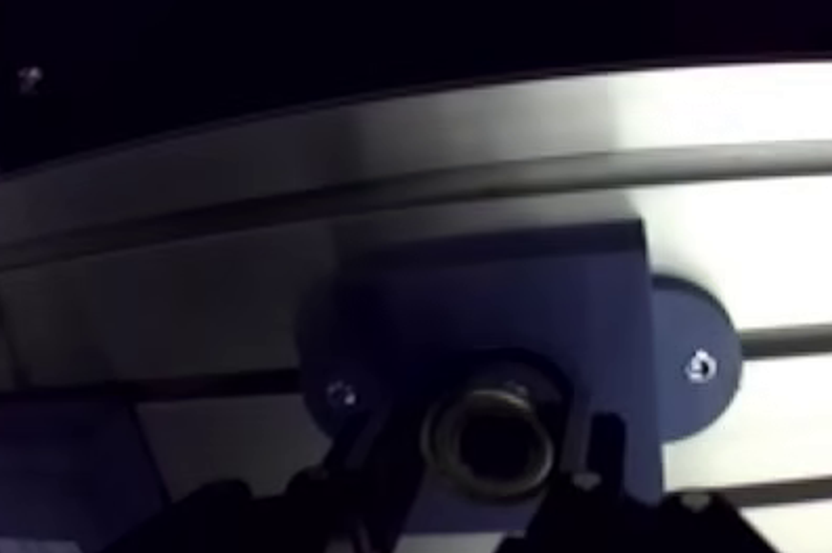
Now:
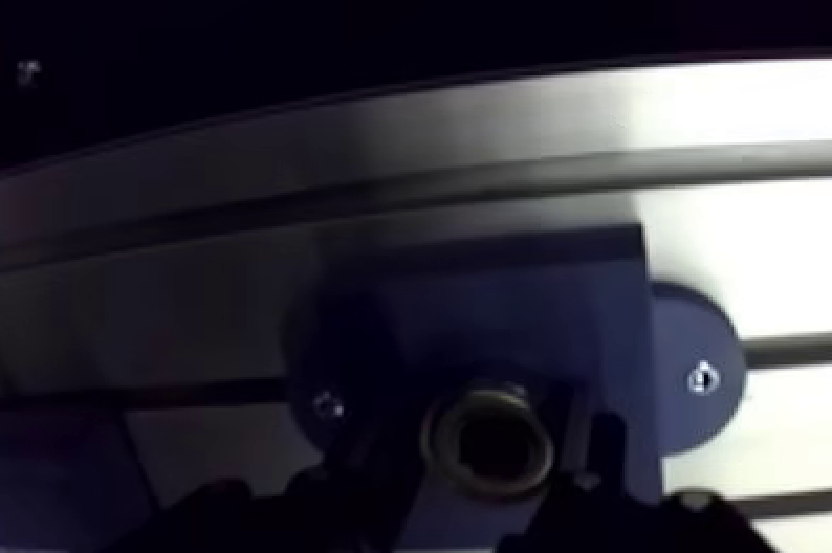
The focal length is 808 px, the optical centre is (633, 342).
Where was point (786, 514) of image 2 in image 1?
[782, 501]
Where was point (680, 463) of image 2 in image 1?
[679, 451]
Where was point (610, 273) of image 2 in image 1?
[607, 267]
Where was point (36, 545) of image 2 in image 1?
[46, 537]
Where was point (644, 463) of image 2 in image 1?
[644, 458]
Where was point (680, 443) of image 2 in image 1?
[679, 430]
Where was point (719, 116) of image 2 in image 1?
[708, 117]
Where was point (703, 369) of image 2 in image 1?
[701, 358]
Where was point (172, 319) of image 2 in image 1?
[184, 313]
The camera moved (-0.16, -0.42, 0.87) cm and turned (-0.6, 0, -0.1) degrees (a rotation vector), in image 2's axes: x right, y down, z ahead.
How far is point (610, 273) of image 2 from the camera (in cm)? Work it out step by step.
Match in image 1: (607, 267)
Lens distortion: small
Corrected for the turn = (607, 267) rotated by (0.6, 0, 0.1) degrees = (607, 258)
Shift in y = 258 − 273 = -15 px
Pixels from centre = 258 − 342 = -84 px
Depth = (focal length × move down − pixels from centre × move ahead) ÷ shift = (808 × (-0.42) − (-84) × 0.87) ÷ (-15) = (-339.36 − (-73.08)) ÷ (-15) = -266.28 ÷ (-15) = 17.8 cm
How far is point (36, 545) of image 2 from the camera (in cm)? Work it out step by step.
Match in image 1: (46, 537)
Lens distortion: too large to triangulate
Depth ≈ 22.5 cm
